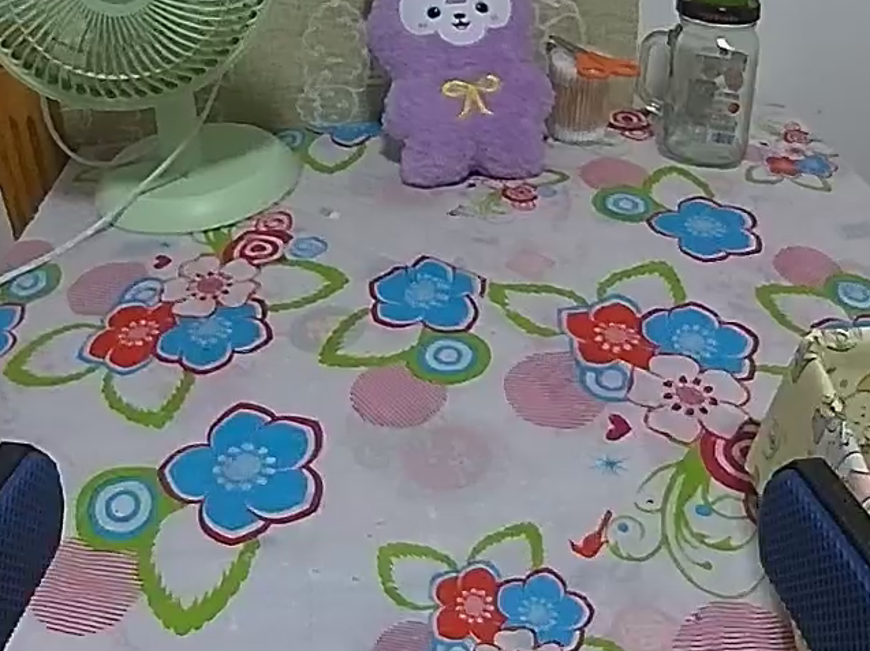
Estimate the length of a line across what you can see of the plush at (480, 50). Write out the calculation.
Physical span ≈ 13.8 cm
Opposite edges: (375, 67), (541, 41)
Span in pixels = √((541 − 375)² + (67 − 41)²) = 168 px
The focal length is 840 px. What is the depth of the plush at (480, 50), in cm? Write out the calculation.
Depth = focal length × physical span ÷ span in pixels = 840 × 13.8 ÷ 168 = 69.0 cm
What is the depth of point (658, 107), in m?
0.724
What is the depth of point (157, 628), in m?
0.323
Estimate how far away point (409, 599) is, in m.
0.336
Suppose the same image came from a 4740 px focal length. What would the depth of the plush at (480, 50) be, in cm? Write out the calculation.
Depth = focal length × physical span ÷ span in pixels = 4740 × 13.8 ÷ 168 = 389.4 cm
